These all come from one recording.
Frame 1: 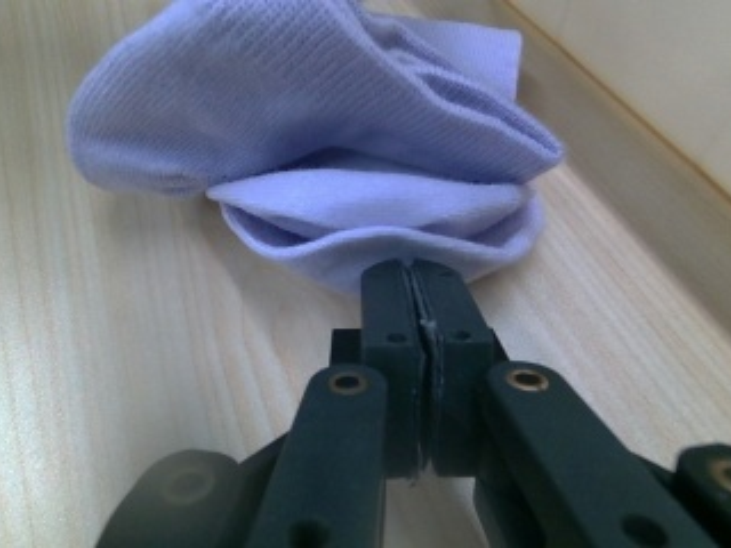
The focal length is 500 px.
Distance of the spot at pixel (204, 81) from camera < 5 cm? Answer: no
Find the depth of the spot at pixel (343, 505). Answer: 4.6 cm
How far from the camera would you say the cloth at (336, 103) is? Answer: 8.4 cm
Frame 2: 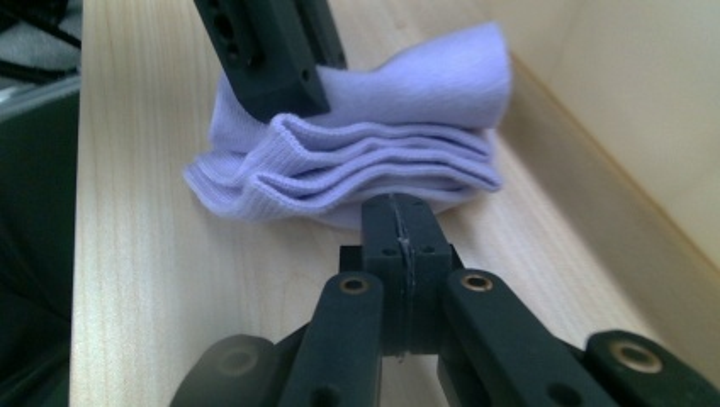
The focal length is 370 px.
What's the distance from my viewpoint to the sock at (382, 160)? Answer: 8.7 cm
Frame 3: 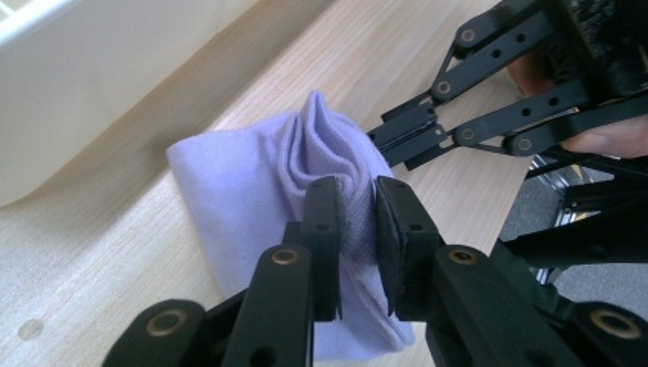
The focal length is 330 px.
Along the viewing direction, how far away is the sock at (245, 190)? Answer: 12.3 cm
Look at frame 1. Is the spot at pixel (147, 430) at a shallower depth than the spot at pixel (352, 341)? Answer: no
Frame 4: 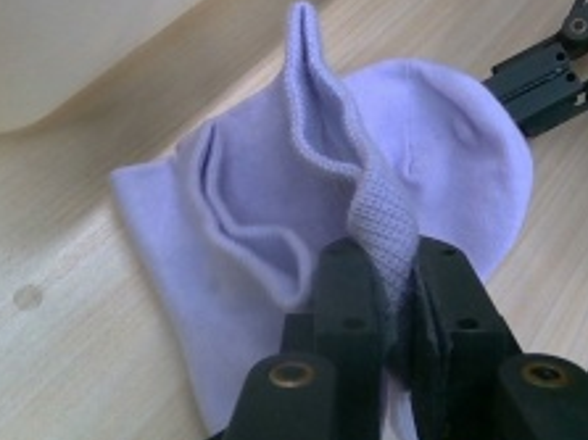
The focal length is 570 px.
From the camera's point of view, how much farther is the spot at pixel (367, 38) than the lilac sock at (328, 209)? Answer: 9.4 cm
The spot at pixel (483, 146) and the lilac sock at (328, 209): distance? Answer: 8.1 cm
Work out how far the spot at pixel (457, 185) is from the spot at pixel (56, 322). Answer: 11.9 cm
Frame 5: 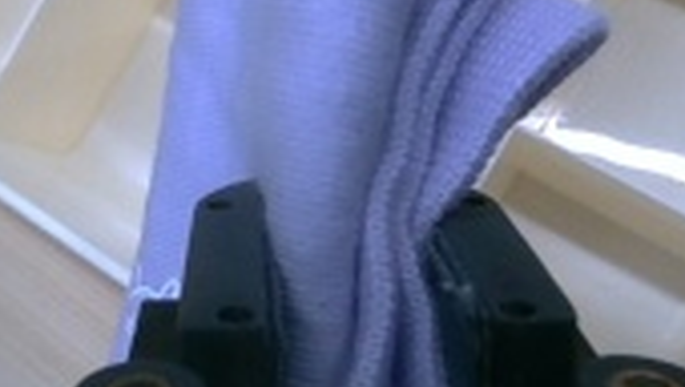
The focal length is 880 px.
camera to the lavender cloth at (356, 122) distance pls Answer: 9.3 cm
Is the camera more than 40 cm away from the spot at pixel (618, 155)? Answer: no
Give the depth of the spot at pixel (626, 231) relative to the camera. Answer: 22.1 cm
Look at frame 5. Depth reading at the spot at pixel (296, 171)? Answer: 9.3 cm
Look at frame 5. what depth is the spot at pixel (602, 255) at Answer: 22.2 cm
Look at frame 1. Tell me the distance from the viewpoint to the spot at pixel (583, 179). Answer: 13.2 cm
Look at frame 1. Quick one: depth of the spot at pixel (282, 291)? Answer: 12.1 cm
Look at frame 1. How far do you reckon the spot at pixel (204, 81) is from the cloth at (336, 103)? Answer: 2.2 cm
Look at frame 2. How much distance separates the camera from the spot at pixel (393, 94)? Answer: 8.8 cm
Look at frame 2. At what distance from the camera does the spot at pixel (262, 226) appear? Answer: 12.7 cm
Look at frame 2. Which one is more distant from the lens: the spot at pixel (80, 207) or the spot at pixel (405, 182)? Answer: the spot at pixel (80, 207)
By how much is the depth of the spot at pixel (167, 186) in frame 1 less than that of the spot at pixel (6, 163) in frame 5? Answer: 10.1 cm
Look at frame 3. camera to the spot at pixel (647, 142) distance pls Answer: 12.4 cm
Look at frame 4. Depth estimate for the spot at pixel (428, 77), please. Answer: 17.7 cm
